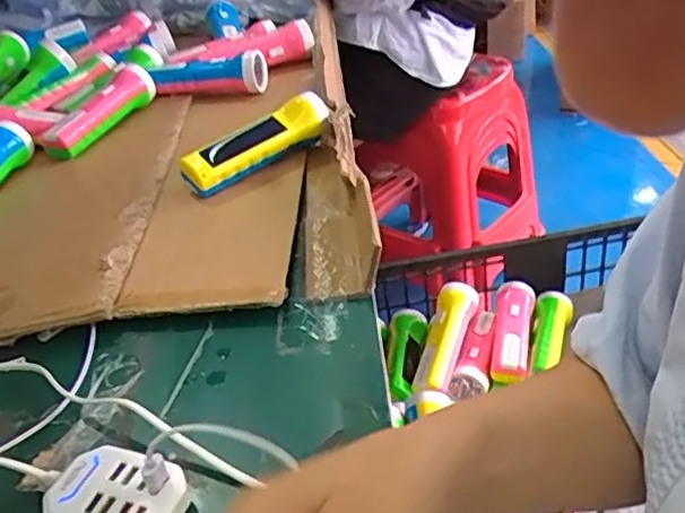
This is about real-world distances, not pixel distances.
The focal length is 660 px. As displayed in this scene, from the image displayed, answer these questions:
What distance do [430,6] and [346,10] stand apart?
0.500ft

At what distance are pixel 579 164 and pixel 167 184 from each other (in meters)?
1.86

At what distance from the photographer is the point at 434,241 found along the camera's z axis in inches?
56.49

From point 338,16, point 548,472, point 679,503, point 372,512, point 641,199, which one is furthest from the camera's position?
point 641,199

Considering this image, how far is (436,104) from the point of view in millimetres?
1317

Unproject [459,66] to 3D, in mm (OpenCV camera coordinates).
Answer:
(233, -379, 1304)

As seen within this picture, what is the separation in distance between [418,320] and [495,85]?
2.352 ft

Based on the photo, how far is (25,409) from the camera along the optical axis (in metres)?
0.44

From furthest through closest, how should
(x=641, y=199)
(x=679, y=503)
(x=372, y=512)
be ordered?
1. (x=641, y=199)
2. (x=679, y=503)
3. (x=372, y=512)

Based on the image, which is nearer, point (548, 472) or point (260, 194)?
point (548, 472)

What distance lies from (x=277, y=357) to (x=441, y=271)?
1.577ft

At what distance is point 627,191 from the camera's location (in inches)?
85.91

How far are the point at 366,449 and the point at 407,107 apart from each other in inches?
43.75

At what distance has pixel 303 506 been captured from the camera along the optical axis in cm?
22.6

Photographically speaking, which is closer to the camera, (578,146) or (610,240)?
(610,240)

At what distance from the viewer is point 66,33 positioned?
976 millimetres

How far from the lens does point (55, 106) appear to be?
81.7 cm

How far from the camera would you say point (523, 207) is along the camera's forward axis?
1.55m

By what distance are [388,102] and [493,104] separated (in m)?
0.30

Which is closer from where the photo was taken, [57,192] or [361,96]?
[57,192]

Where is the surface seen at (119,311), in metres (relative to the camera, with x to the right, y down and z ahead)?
(-0.170, 0.042, 0.499)

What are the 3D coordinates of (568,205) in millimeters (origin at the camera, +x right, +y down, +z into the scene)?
(752, -172, 2186)

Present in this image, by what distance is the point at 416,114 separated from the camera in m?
1.30
